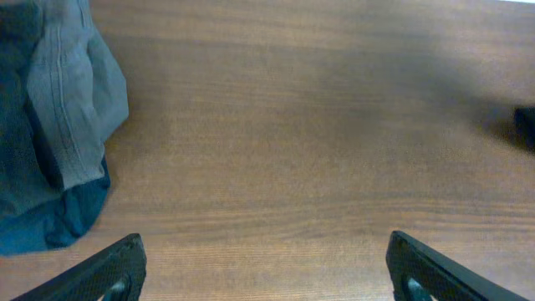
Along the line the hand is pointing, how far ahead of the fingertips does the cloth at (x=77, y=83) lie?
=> around 18.5 centimeters
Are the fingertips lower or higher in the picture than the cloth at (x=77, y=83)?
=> lower
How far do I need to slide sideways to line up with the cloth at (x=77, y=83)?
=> 18.1 centimeters to the left
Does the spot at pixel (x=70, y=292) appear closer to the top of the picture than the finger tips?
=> no
